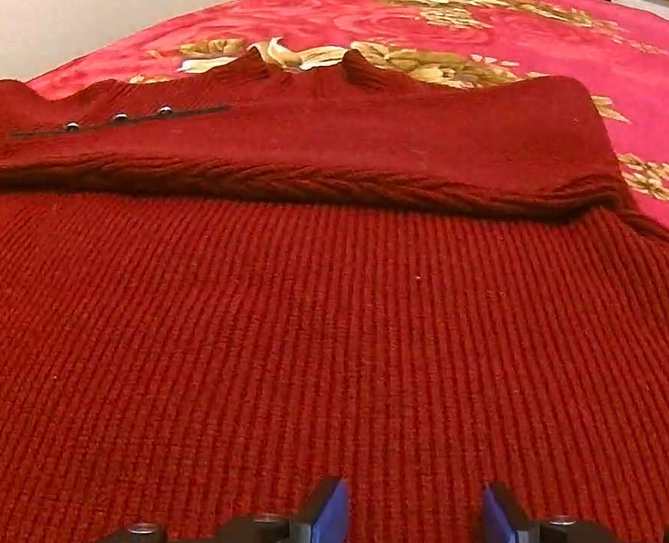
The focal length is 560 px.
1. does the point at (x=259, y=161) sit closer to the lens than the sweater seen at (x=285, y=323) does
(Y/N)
N.
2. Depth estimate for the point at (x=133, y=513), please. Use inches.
About 6.3 in.
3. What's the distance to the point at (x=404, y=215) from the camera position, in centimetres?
About 29.7 cm.
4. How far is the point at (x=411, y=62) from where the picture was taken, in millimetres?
About 581 mm.
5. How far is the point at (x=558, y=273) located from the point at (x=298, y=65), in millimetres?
About 416 mm.
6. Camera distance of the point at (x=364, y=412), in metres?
About 0.192 m.
